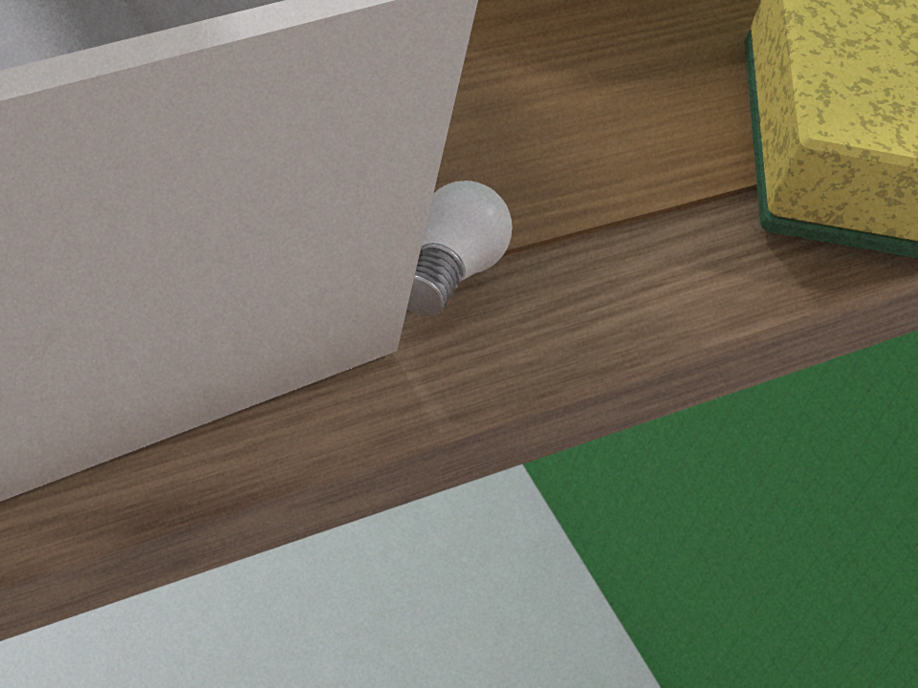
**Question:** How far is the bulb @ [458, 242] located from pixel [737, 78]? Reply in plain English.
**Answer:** Around 146 millimeters.

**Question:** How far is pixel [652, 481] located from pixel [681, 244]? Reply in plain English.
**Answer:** Around 744 millimeters.

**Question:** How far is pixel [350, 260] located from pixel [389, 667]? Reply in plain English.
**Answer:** Around 904 millimeters.

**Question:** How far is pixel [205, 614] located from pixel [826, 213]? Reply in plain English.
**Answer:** Around 870 millimeters.

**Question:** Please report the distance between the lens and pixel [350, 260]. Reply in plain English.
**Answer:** I'd say 356 millimeters.

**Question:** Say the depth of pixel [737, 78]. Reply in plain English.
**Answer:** Looks like 497 millimeters.

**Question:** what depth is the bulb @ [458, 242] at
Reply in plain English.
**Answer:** The depth is 399 millimeters.

